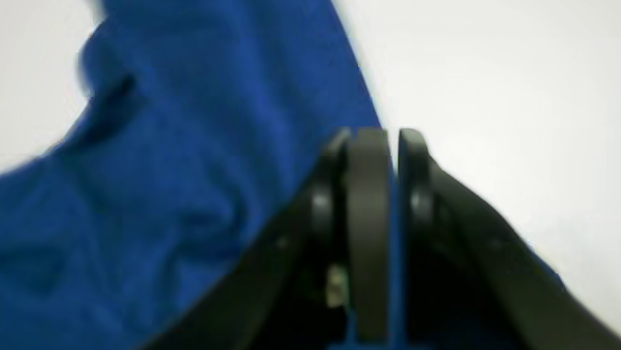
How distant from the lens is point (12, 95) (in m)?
0.289

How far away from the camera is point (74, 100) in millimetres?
272

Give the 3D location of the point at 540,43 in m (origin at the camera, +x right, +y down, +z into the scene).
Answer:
(0.089, -0.051, 0.184)

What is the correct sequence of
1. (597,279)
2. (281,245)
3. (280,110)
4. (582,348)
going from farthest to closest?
1. (280,110)
2. (597,279)
3. (281,245)
4. (582,348)

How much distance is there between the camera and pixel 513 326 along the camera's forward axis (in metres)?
0.061

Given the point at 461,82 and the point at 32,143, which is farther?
the point at 32,143

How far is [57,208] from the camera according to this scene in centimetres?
26.0

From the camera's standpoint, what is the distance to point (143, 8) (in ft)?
0.860

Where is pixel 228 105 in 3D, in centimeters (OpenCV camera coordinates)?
(-3.3, -3.0, 23.3)

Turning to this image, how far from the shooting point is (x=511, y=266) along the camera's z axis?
0.238 ft

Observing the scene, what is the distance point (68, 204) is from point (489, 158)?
0.191 meters

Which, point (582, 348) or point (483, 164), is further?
point (483, 164)

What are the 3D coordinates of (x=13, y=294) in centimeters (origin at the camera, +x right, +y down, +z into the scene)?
(-13.0, 5.4, 25.7)

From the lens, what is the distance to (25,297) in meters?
0.253

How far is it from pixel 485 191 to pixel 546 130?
0.107 ft

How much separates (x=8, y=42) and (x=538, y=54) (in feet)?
0.864

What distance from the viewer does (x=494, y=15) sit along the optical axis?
194 millimetres

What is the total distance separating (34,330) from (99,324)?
3.2 cm

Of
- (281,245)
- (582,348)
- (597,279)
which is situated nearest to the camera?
(582,348)

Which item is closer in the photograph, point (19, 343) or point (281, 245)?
point (281, 245)

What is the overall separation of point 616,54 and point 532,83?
0.108 feet

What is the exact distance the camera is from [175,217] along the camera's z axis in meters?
0.232

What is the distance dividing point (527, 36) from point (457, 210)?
0.129m
